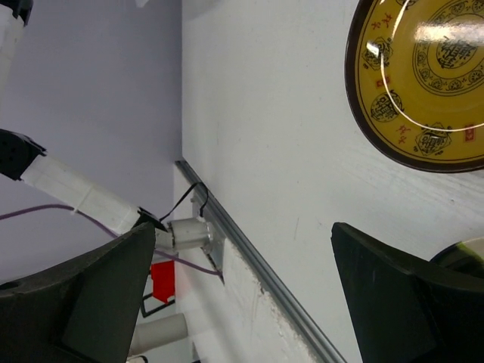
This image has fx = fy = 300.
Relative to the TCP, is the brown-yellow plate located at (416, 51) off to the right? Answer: Yes
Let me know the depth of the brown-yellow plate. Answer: 194 millimeters
